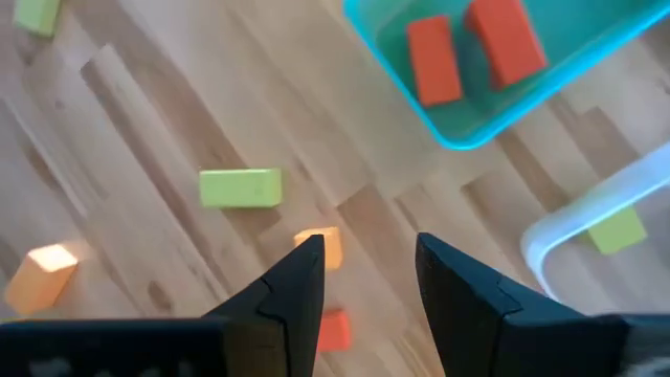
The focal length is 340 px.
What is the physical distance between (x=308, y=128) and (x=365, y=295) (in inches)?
5.94

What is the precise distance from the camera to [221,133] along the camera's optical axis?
303mm

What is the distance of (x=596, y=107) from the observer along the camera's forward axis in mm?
246

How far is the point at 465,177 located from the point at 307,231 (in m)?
0.136

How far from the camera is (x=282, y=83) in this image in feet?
0.948

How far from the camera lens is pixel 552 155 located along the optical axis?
0.255 m

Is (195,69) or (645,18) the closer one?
(645,18)

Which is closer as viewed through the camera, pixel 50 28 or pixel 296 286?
pixel 296 286

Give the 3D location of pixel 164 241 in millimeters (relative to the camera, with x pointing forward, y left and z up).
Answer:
(323, 169, -49)

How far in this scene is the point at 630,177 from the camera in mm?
244

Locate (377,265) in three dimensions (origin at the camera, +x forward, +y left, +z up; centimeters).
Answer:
(28.7, -3.0, -6.4)

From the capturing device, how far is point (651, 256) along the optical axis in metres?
0.248

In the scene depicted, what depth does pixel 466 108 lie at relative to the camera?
26.3 centimetres

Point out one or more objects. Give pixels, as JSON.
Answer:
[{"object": "orange block", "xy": [327, 244]}]

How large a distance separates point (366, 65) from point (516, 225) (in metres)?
0.173

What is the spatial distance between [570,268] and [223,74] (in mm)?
325

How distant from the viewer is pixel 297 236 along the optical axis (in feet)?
0.951
